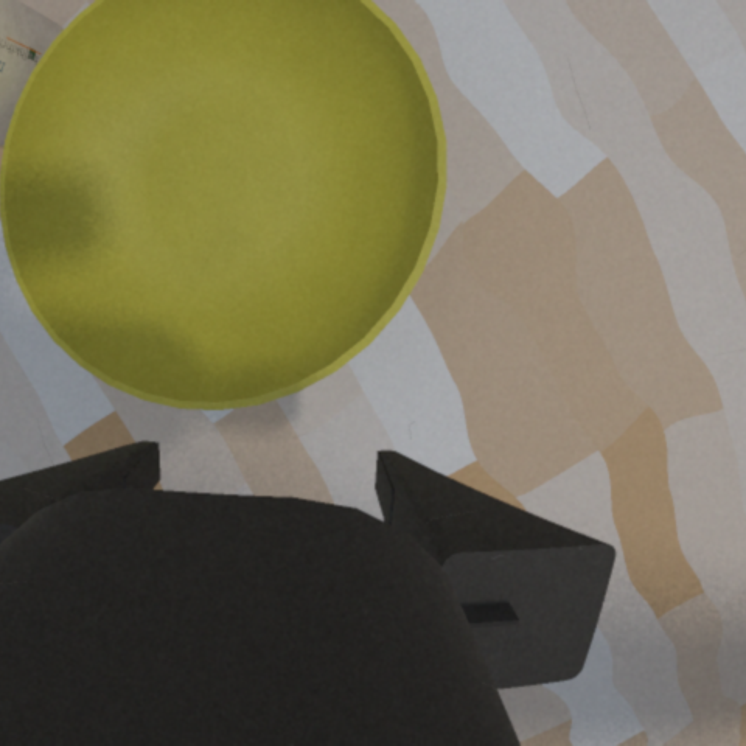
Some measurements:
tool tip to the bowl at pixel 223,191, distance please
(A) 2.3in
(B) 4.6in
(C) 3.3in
B
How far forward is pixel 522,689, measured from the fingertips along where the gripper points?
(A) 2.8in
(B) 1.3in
A
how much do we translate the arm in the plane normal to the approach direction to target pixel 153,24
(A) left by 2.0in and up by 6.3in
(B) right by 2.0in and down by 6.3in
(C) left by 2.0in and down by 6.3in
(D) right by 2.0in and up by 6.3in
A
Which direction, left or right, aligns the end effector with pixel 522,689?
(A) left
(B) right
B
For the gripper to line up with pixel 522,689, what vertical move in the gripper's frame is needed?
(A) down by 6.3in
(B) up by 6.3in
A
